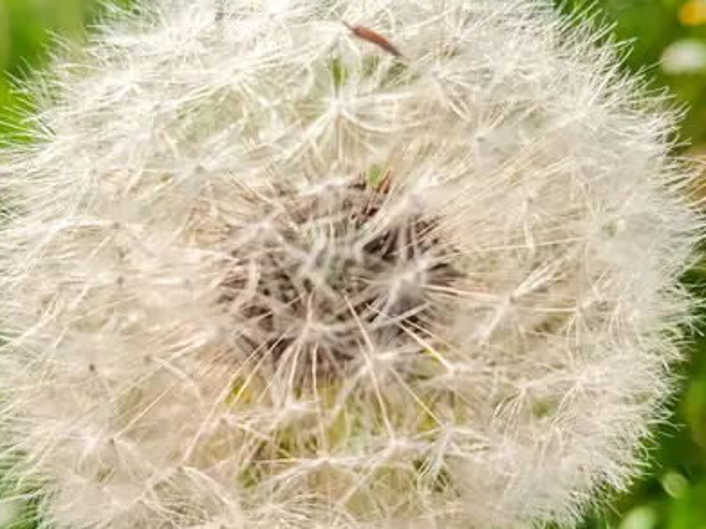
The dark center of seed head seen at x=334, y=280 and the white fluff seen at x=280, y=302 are 0.3 centimeters apart.
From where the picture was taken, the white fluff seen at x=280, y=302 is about 10.6 centimeters away.
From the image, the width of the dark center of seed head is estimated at 1.2 centimeters.
